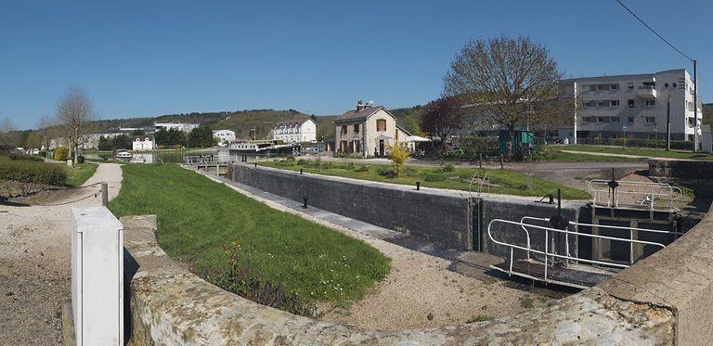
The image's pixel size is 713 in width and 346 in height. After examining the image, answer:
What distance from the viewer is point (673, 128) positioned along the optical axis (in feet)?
171

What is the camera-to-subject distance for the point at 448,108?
139 feet

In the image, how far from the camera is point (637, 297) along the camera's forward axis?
2.32m

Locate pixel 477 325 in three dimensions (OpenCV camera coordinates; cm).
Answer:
(63, 79, 255)

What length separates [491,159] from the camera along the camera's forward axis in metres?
32.2

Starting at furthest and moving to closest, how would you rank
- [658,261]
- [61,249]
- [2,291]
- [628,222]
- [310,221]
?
[310,221] > [628,222] > [61,249] > [2,291] > [658,261]

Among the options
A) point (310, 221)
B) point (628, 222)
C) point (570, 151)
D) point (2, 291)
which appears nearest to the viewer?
point (2, 291)

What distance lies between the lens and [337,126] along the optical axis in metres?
51.6

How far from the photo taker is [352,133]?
48.6 m

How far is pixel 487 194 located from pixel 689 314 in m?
14.1

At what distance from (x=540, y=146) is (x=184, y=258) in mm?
33821

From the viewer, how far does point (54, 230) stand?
11.5 meters

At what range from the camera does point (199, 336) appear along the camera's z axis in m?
3.00

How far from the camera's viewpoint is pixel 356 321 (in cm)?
788

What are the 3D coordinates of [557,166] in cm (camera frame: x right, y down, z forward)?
(1028, -33, 2531)

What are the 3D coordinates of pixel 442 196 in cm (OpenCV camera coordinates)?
(271, 73, 1562)

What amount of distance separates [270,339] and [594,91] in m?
60.8

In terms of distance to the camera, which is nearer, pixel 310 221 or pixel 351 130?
pixel 310 221

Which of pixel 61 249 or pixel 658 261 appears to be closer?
pixel 658 261

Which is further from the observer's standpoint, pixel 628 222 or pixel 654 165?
pixel 654 165

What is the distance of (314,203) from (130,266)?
1945 centimetres

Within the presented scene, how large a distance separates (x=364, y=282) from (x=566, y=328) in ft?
25.5

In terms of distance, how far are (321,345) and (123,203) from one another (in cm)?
1380
